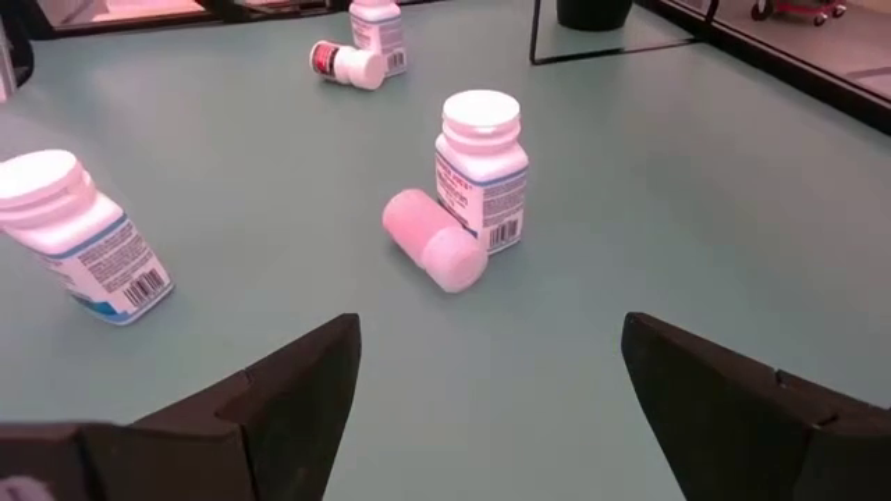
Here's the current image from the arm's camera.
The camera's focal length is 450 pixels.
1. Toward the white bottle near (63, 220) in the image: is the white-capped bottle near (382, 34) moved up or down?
Down
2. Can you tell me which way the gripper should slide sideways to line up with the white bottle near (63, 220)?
Left
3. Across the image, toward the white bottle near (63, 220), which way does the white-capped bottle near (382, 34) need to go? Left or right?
Left
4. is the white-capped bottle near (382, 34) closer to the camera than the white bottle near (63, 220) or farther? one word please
Farther
